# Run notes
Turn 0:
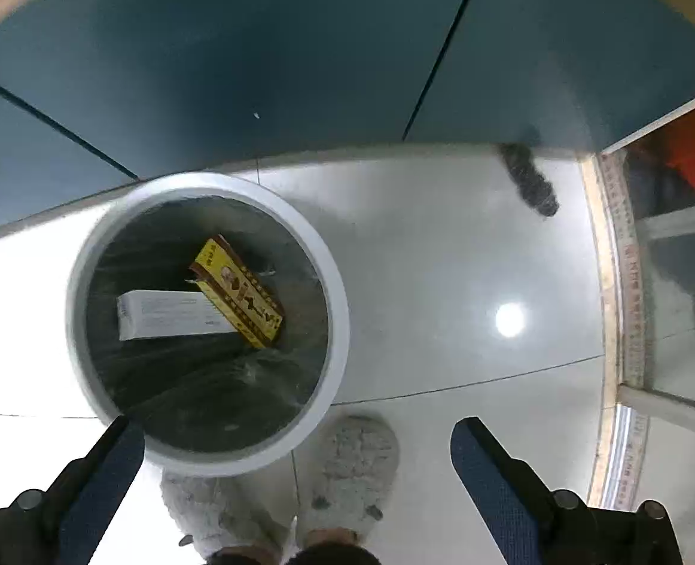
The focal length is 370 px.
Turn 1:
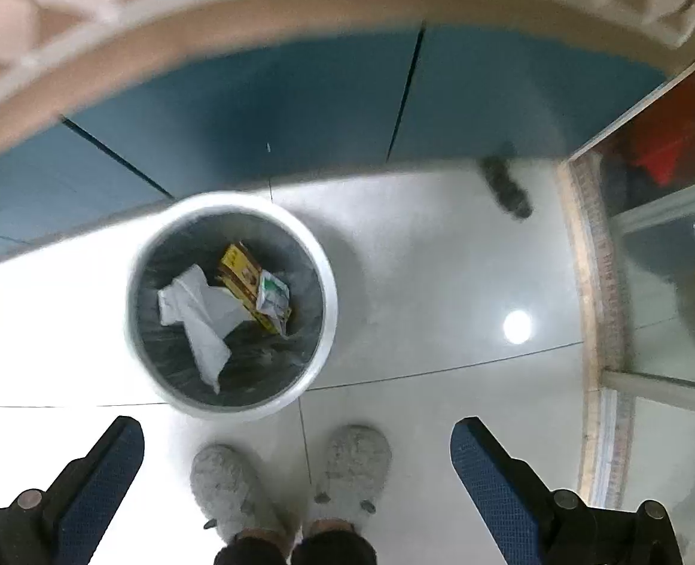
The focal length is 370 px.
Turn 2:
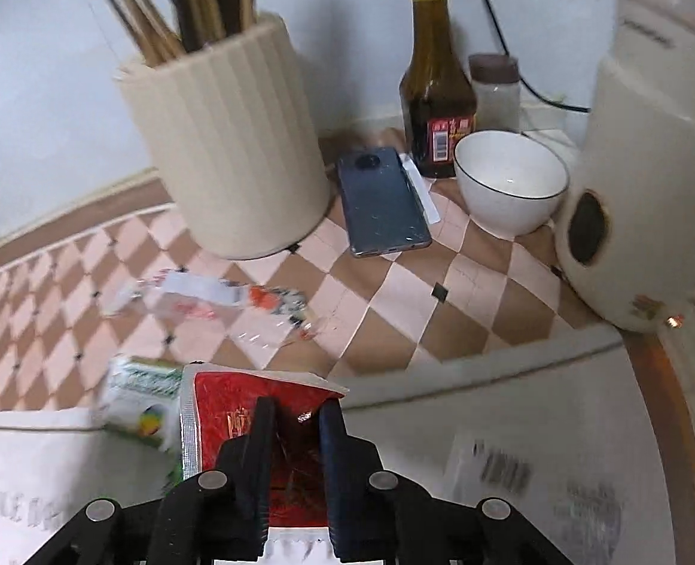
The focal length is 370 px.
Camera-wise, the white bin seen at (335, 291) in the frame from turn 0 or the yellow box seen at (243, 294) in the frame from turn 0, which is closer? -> the white bin
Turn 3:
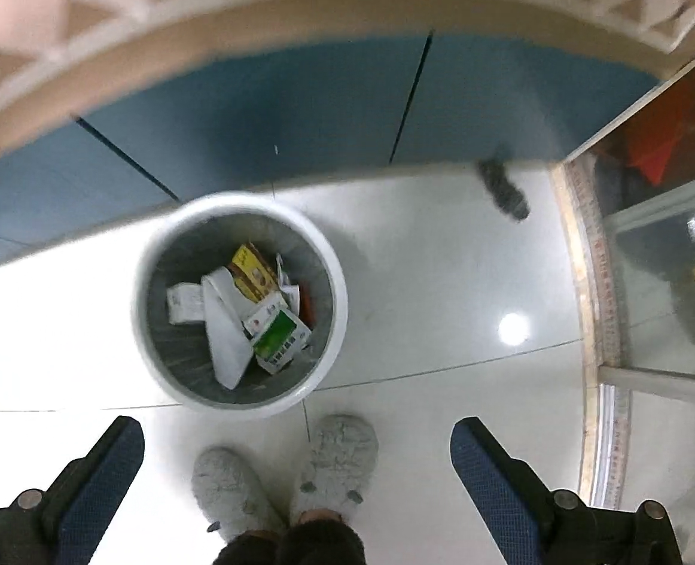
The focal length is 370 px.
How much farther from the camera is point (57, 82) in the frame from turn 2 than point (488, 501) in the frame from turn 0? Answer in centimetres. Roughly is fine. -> 20cm
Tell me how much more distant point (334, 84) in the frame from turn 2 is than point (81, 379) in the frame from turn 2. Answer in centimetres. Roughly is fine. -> 9cm
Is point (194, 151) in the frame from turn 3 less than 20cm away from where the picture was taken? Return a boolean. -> false
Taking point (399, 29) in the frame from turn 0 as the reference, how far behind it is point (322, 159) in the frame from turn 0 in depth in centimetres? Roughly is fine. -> 31cm
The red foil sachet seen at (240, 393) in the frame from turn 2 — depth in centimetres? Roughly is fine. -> 12cm
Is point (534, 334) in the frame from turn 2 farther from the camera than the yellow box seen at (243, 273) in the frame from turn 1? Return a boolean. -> false
